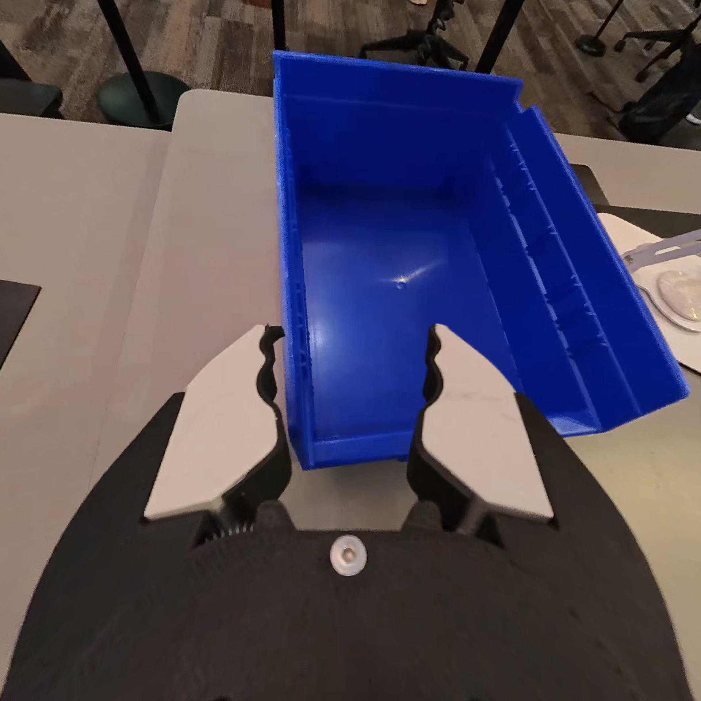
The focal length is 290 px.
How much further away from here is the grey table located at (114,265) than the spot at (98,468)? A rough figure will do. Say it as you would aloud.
ten centimetres
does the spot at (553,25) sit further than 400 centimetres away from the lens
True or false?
false
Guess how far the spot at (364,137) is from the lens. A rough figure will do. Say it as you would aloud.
twenty-eight centimetres
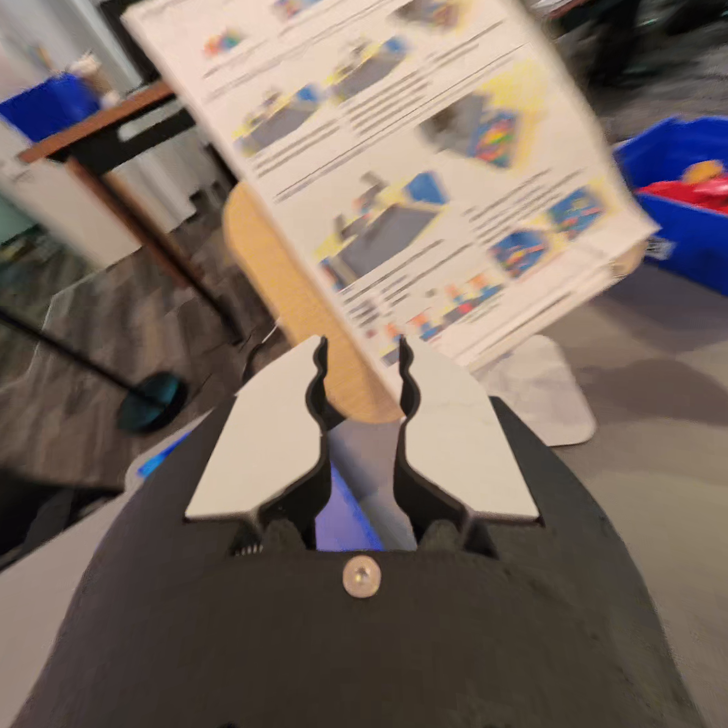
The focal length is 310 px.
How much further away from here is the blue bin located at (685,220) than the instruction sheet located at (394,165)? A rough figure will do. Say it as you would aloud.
thirteen centimetres
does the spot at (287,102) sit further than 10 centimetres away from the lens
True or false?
true
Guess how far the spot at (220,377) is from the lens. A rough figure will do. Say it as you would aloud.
one hundred seventy centimetres
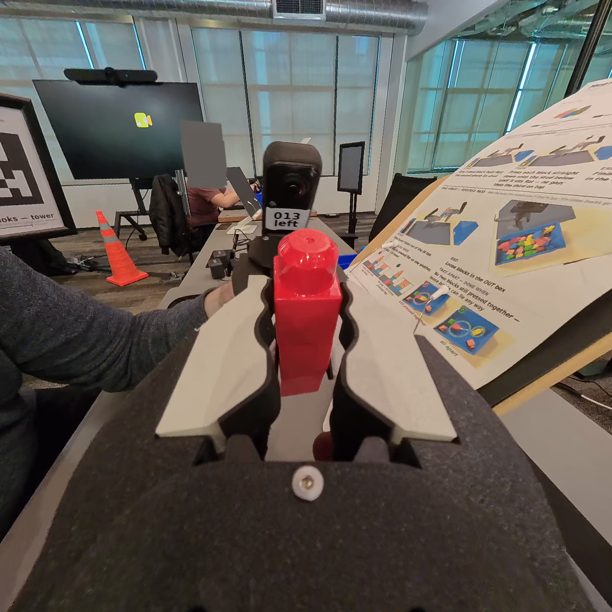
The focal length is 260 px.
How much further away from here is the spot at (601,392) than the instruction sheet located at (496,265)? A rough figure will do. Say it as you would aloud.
one hundred six centimetres
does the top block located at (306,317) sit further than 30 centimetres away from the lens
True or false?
false
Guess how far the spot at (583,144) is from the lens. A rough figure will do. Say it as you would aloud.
twenty-six centimetres
